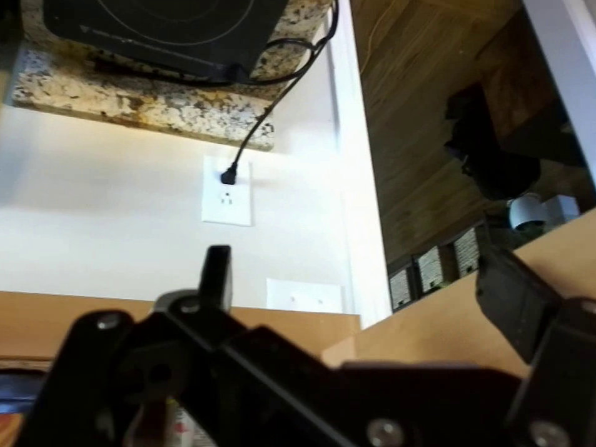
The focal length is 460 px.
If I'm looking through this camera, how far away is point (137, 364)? ~10.8 cm
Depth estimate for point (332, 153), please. ~88.6 cm
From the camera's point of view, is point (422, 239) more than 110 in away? yes
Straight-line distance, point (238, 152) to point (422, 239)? ~335.3 cm
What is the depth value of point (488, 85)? ~197.2 cm
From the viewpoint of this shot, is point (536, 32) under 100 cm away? no
